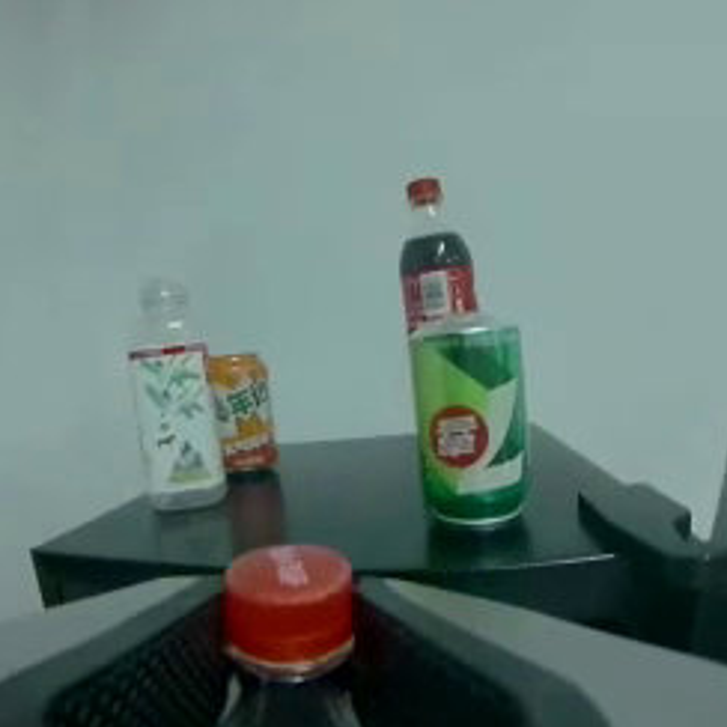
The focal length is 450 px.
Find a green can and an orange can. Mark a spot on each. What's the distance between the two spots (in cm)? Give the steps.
Green can: at (466, 359), depth ≈ 22.6 cm
Orange can: at (239, 379), depth ≈ 40.7 cm
Gap across the image ≈ 14.3 cm
Depth gap = 40.7 - 22.6 = 18.1 cm
Total distance = √(gap across the image² + depth gap²) = √(14.3² + 18.1²) = 23.1 cm
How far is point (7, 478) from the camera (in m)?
0.80
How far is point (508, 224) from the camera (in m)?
0.67
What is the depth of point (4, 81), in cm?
84.6
